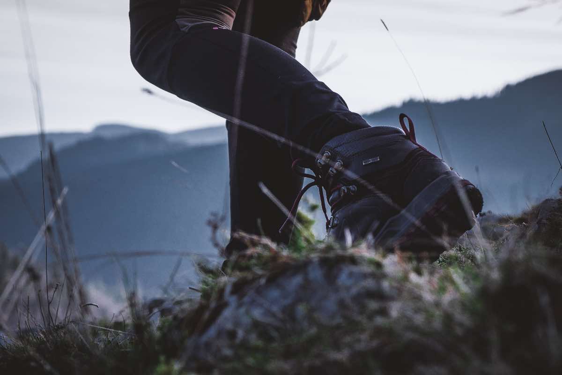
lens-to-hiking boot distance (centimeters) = 104
